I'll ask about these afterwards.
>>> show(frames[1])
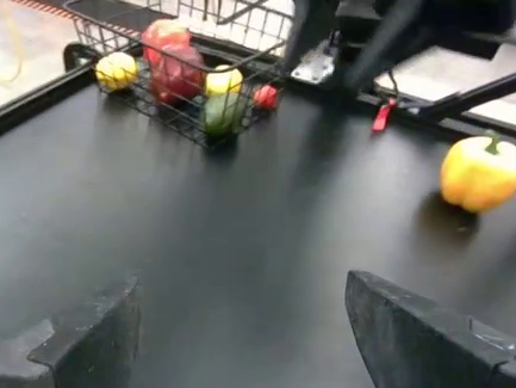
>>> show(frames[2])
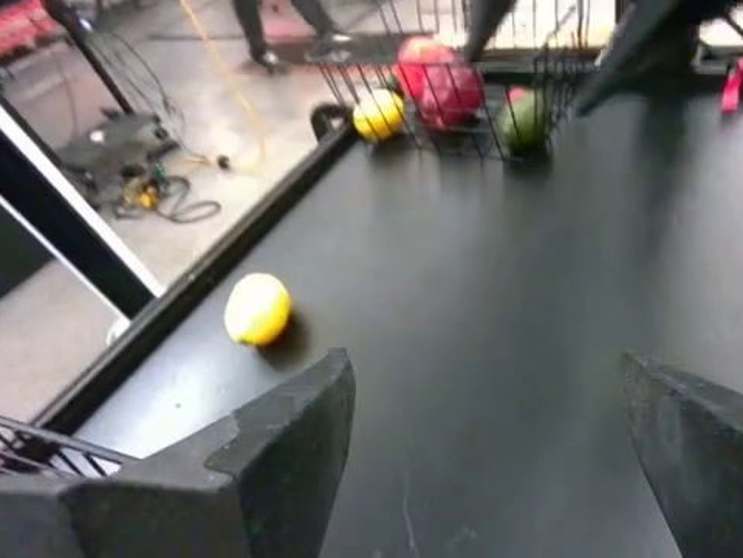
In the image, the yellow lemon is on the left.
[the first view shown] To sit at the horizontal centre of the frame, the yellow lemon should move right.
